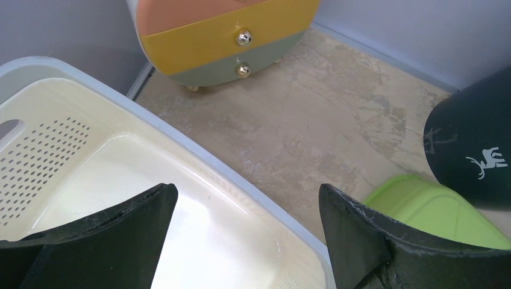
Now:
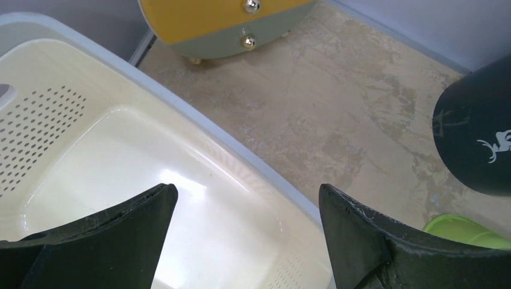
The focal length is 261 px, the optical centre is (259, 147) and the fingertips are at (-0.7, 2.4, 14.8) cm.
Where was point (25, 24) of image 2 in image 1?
[35, 66]
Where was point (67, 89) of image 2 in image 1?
[72, 120]
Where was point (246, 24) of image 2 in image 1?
[239, 54]
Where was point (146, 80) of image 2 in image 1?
[142, 112]
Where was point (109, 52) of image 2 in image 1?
[109, 88]
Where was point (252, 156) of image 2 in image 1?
[240, 178]
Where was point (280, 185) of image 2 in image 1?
[270, 207]
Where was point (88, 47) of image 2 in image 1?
[91, 84]
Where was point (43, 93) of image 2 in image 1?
[50, 125]
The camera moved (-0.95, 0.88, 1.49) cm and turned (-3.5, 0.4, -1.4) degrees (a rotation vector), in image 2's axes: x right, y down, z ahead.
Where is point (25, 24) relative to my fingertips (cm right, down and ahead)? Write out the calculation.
In image 1: (35, 66)
Lens distortion: small
With the camera's turn undone = (35, 66) rotated by (3.5, -0.4, 1.4) degrees = (29, 42)
Shift in y = 42 - 24 = 18 px
Pixels from centre = 42 - 147 = -105 px
Depth = (focal length · move down - pixels from centre · move ahead) / shift = (261 · 0.88 - (-105) · 1.49) / 18 = (229.68 - (-156.45)) / 18 = 386.13 / 18 = 21.5 cm
Right of the camera ≈ -19.6 cm
Down from the camera ≈ -10.2 cm
From the fingertips = (right, down, depth) - fingertips = (-19.6, -10.2, 21.5) - (-0.7, 2.4, 14.8) = (-18.9, -12.6, 6.7) cm
Between the fingers? no
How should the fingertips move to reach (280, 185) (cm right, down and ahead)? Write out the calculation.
In image 1: (270, 207)
Lens distortion: small
With the camera's turn undone = (270, 207) rotated by (3.5, -0.4, 1.4) degrees = (267, 191)
Shift in x = 267 - 280 = -13 px
Pixels from centre = 267 - 259 = 8 px
Depth = (focal length · move right - pixels from centre · move ahead) / shift = (261 · (-0.95) - 8 · 1.49) / (-13) = (-247.95 - 11.92) / (-13) = -259.87 / (-13) = 20.0 cm
Right of the camera = (x - centre x) · depth / focal length = (280 - 259) · 20.0 / 261 = 1.6 cm
Down from the camera = (y - centre y) · depth / focal length = (185 - 147) · 20.0 / 261 = 2.9 cm
From the fingertips = (right, down, depth) - fingertips = (1.6, 2.9, 20.0) - (-0.7, 2.4, 14.8) = (2.3, 0.5, 5.2) cm
Between the fingers? no
